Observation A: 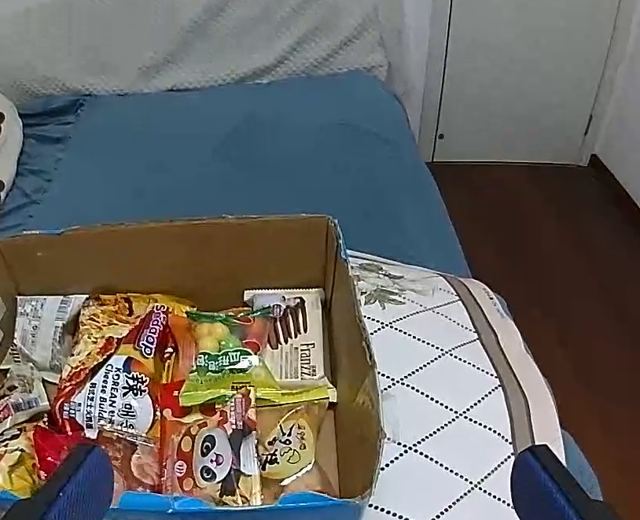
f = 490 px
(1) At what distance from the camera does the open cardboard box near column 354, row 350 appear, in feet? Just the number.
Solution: 1.1
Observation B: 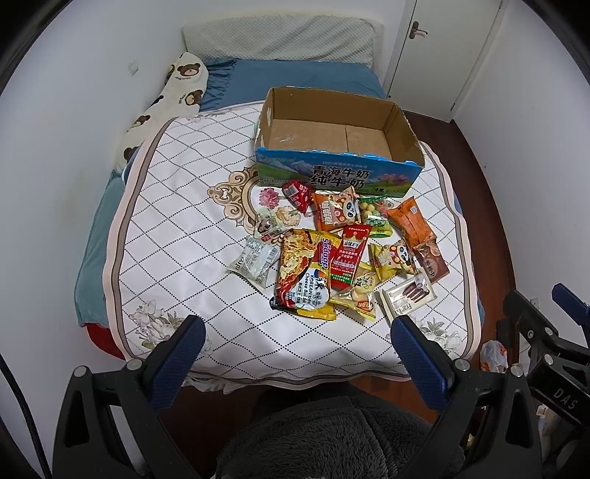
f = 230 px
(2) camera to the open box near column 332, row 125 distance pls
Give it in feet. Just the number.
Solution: 1.8
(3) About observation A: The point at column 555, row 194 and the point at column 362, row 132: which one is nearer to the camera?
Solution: point at column 362, row 132
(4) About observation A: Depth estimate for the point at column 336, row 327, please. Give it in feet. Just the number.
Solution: 1.3
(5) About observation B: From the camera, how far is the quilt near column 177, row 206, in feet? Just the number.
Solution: 1.4
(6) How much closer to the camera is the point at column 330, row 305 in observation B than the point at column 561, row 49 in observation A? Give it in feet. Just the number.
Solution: 4.2
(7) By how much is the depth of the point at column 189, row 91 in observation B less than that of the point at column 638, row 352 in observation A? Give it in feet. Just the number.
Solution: 0.9
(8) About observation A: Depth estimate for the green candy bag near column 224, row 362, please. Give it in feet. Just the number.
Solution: 1.1
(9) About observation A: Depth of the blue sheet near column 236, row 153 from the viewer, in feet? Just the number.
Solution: 4.3
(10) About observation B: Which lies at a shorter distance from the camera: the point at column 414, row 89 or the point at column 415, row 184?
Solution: point at column 415, row 184
